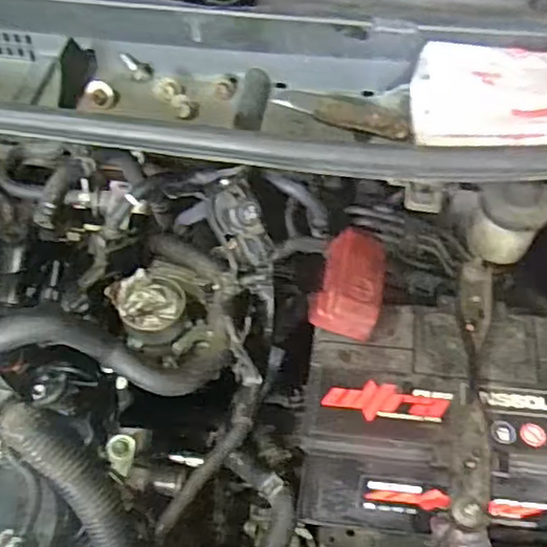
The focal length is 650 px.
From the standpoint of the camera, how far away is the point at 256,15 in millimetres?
462

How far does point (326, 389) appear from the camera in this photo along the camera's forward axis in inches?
17.76

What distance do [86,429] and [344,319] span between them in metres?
0.222

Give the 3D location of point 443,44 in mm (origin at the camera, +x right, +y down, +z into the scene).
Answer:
(118, -157, 460)

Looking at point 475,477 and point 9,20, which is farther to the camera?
point 9,20

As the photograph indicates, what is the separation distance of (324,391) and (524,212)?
0.692 ft

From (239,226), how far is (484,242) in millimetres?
202

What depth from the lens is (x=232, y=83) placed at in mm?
501

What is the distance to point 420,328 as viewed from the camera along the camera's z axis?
480 mm

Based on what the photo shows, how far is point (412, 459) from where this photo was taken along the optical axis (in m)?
0.435

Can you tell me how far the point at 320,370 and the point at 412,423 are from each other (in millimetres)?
74

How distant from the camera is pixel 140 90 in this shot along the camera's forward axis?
1.646 ft

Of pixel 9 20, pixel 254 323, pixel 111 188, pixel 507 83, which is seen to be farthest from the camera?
pixel 111 188

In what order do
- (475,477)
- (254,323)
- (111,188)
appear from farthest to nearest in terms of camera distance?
(111,188) > (254,323) > (475,477)

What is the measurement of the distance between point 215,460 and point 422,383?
192 mm

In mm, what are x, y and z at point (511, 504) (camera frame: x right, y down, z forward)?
(184, 179, 484)

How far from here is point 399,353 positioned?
1.527 feet

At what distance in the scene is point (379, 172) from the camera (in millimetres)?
443

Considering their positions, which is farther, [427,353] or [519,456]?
[427,353]

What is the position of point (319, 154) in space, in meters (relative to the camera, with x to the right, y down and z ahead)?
(0.031, -0.078, 0.440)

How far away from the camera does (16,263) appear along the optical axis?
69.3cm

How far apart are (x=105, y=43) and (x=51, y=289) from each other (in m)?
0.281

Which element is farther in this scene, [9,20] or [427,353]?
[9,20]
